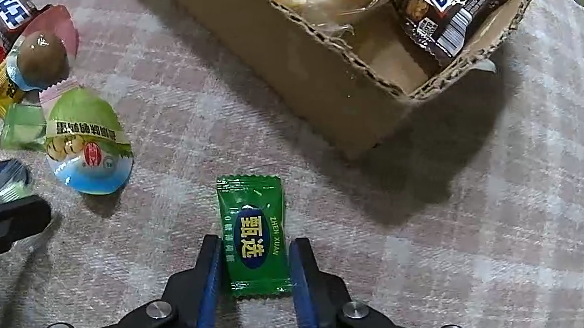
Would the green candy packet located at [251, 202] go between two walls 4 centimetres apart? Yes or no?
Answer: Yes.
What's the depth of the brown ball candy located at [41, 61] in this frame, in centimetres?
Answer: About 13.6 centimetres.
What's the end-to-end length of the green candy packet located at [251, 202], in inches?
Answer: About 1.8 inches.
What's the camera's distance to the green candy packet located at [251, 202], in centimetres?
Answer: About 12.1 centimetres.
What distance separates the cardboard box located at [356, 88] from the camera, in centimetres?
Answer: About 8.2 centimetres.
